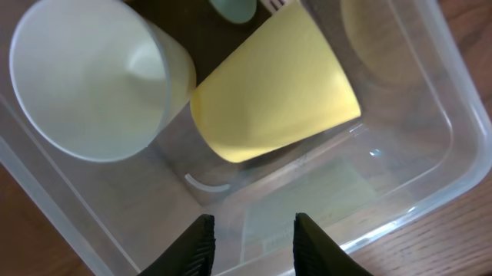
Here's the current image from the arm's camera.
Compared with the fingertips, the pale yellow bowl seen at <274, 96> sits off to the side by 14 mm to the right.
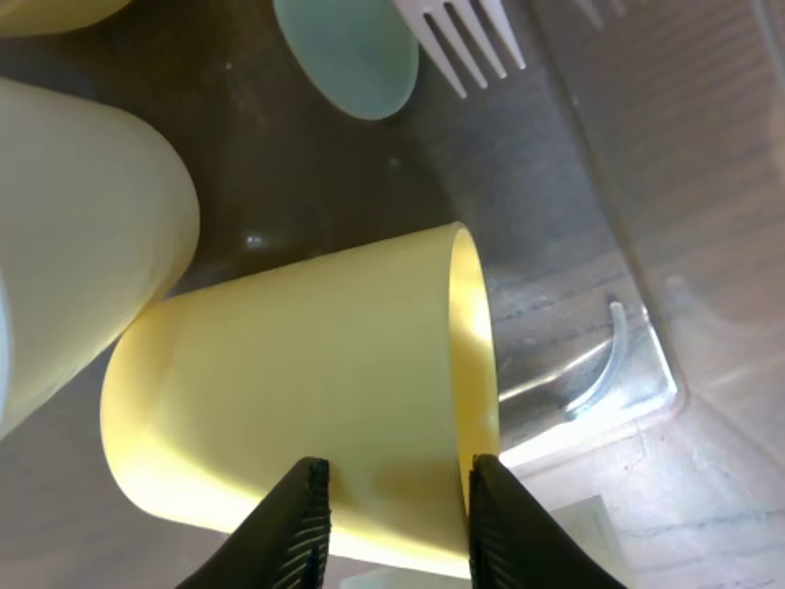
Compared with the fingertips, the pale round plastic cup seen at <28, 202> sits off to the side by 50 mm to the left.
